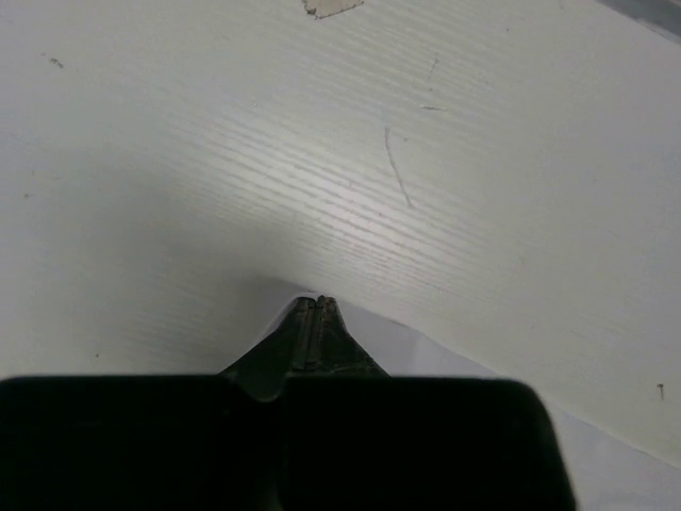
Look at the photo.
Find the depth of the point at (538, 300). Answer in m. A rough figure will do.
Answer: About 0.21 m.
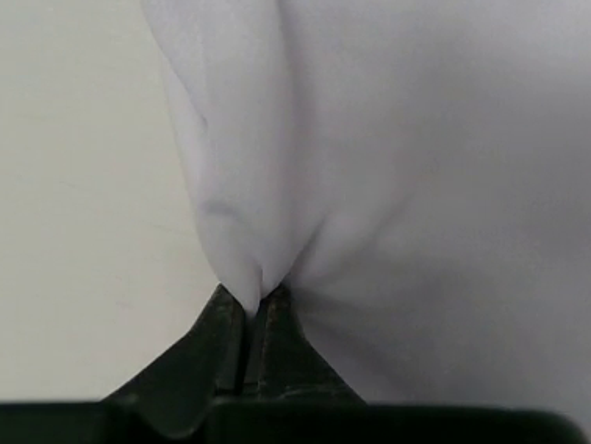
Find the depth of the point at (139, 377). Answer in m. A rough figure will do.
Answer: About 0.09 m.
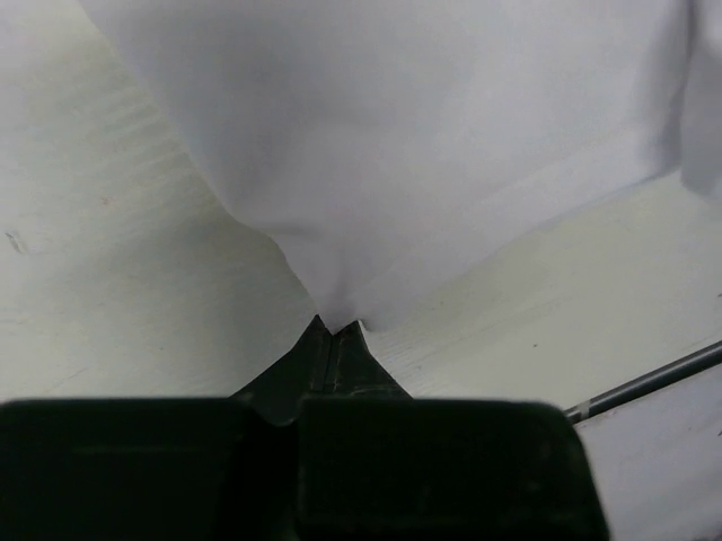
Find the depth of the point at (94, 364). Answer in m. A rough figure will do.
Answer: About 0.14 m.
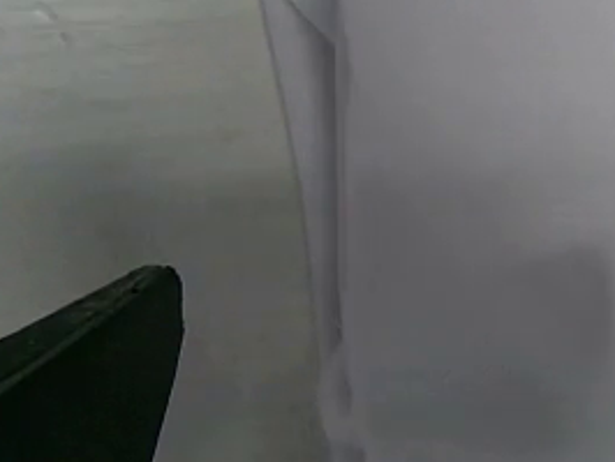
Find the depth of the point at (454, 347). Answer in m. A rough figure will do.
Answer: About 0.21 m.
